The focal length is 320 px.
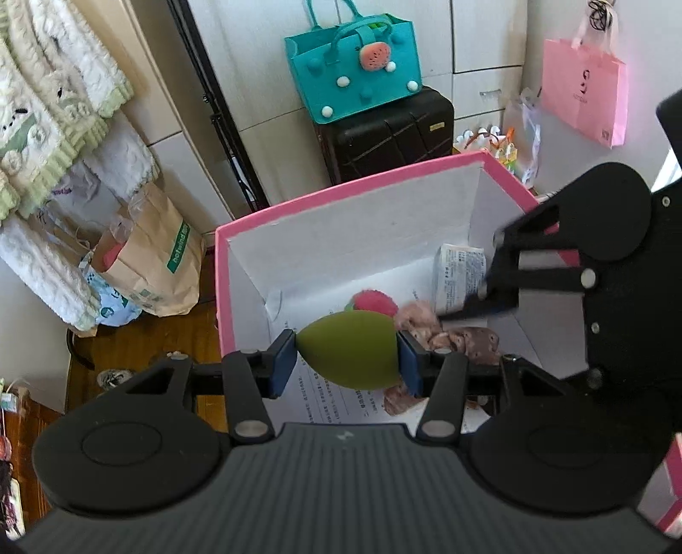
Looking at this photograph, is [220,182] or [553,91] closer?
[553,91]

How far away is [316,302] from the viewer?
275mm

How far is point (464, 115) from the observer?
3.285ft

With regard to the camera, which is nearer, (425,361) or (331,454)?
(331,454)

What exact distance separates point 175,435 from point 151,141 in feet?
3.445

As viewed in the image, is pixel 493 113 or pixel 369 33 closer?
pixel 369 33

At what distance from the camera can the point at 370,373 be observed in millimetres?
143

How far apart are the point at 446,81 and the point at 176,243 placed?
991mm

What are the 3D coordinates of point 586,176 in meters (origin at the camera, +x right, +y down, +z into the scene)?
(0.101, -0.036, 0.100)

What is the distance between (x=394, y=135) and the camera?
718 millimetres

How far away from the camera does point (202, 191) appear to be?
3.410 ft

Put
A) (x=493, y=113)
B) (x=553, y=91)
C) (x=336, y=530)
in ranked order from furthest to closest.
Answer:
(x=493, y=113), (x=553, y=91), (x=336, y=530)

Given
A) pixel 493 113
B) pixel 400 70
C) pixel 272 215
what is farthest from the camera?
pixel 493 113

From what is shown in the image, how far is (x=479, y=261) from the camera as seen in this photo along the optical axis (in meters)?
0.255

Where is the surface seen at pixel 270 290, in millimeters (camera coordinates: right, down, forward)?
(-61, 23, 261)

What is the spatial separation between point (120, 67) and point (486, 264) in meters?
0.989

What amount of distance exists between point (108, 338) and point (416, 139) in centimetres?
139.2

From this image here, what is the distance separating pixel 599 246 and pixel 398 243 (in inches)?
6.97

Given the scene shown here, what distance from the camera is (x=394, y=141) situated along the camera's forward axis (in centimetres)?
73.0

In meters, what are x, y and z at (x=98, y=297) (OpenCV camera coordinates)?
(-0.598, 0.085, 0.603)

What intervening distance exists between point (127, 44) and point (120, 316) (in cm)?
84.9

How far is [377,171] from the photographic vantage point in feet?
2.571

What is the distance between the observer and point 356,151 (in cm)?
72.1
